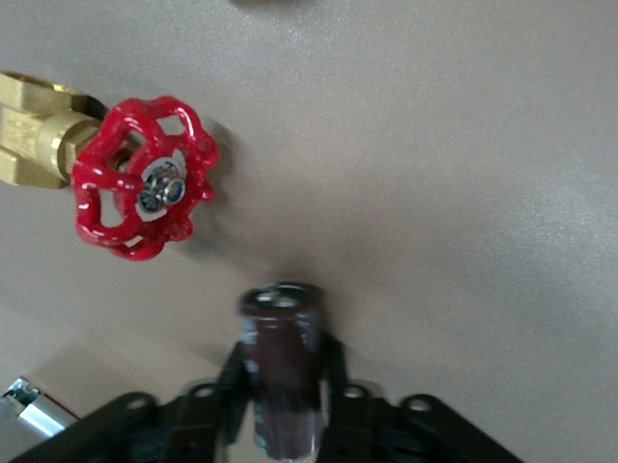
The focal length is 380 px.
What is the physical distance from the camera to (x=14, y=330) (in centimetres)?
16.7

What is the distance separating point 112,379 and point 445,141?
0.572 feet

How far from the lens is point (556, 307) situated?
0.143 meters

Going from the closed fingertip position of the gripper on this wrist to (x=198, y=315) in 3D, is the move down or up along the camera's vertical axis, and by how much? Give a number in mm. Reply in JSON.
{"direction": "up", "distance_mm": 29}

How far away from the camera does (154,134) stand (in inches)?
3.88

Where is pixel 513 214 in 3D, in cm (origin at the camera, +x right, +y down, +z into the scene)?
(7.3, -0.8, 13.4)

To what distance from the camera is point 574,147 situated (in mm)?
126

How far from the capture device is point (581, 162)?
12.7 cm

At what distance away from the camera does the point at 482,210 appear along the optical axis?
0.442 feet

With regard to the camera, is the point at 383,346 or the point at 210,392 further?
the point at 383,346

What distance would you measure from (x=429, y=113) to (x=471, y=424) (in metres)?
0.097

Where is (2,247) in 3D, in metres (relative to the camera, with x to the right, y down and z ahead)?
(-0.130, 0.005, 0.156)

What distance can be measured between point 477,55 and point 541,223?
0.063 m

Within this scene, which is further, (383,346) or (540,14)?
(383,346)

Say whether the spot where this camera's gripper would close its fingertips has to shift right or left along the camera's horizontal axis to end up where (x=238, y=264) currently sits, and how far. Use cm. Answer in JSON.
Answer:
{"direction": "left", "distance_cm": 1.9}

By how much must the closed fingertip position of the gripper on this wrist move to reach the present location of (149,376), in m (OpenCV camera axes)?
(-0.063, 0.002, 0.004)

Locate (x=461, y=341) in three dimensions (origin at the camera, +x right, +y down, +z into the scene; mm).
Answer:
(60, 43, 150)

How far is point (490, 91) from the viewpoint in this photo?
0.124m

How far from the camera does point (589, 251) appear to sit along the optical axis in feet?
0.445

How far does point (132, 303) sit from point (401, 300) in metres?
0.112

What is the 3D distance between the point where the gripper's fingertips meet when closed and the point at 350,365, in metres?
0.028

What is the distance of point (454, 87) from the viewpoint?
4.88 inches

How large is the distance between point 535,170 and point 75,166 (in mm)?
141

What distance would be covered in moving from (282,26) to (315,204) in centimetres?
6.1

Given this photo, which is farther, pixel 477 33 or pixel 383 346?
pixel 383 346
